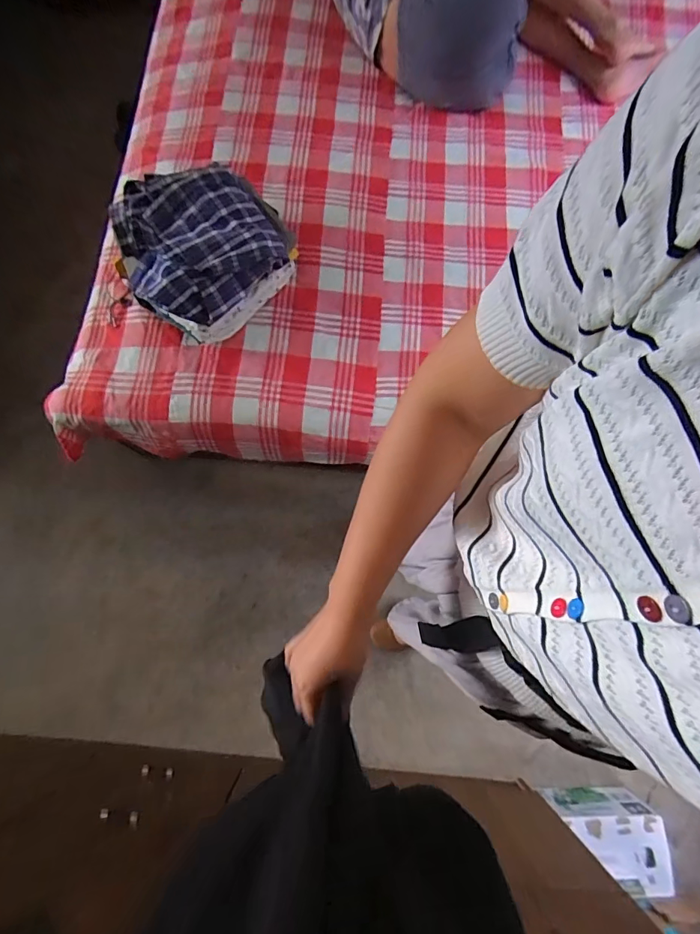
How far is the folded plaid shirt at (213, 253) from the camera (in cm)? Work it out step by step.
Opposite edges: (127, 181), (255, 313)
Actual span ≈ 35.5 cm
Span in pixels = √((255 - 127)² + (313 - 181)²) = 184 px
Focal length ≈ 450 px
Depth = focal length · actual span / span in pixels = 450 · 35.5 / 184 = 86.8 cm
